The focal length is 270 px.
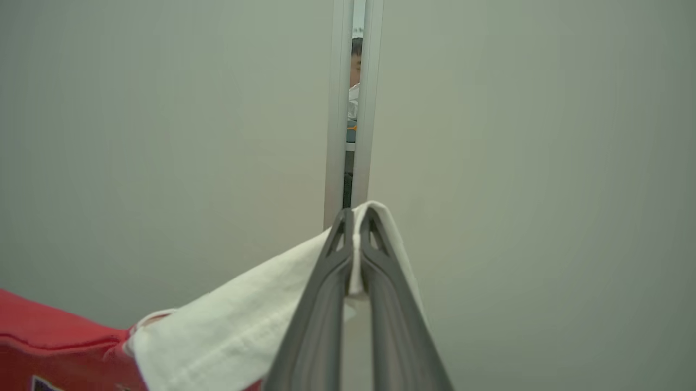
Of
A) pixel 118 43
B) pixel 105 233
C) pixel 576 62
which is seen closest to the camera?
pixel 576 62

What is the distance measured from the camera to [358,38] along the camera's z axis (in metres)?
0.515

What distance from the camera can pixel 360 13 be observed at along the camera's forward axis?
0.505 metres

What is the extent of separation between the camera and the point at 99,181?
572 millimetres

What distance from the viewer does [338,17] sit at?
1.674 ft

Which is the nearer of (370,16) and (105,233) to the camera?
(370,16)

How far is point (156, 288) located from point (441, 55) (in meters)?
0.781

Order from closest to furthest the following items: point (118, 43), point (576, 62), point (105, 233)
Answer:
point (576, 62) → point (118, 43) → point (105, 233)

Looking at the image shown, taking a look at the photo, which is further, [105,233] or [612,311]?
[105,233]

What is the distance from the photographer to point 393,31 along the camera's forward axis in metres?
0.496

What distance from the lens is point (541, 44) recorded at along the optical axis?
0.474m

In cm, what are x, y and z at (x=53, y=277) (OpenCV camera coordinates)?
(-71.7, 20.1, 61.5)

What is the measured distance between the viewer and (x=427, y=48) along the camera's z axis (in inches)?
19.47

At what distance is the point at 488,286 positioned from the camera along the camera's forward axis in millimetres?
546

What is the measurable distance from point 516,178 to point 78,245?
38.04 inches

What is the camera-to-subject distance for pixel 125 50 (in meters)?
0.528

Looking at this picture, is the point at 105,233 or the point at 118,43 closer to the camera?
the point at 118,43

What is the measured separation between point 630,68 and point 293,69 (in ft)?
2.065

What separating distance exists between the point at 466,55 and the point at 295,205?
0.437 meters

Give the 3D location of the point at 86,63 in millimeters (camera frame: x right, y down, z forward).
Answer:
(-548, -278, 534)

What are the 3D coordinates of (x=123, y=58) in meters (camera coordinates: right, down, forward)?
(-0.461, -0.282, 0.531)

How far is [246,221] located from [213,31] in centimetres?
38.5

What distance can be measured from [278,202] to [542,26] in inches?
23.68
